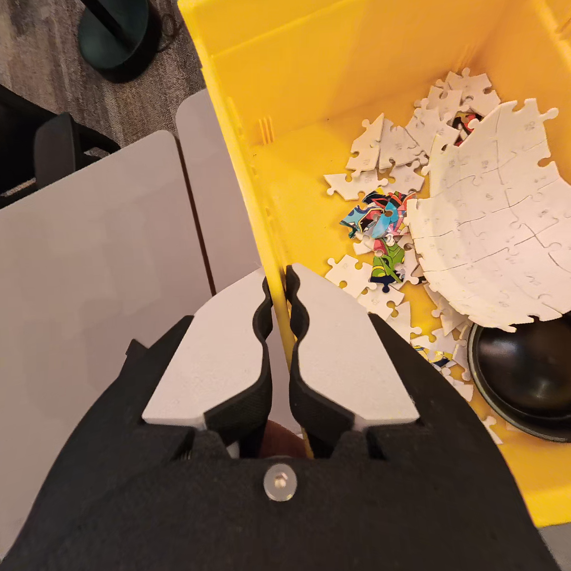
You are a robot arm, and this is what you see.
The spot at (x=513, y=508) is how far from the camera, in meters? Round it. 0.05 m
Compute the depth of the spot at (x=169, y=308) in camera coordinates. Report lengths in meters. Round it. 0.35 m
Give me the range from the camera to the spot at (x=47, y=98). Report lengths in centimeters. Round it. 135 cm
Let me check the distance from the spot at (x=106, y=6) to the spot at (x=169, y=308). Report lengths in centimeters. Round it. 160 cm
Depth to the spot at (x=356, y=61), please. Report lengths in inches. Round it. 7 in
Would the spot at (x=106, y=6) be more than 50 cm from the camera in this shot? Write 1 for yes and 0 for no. 1
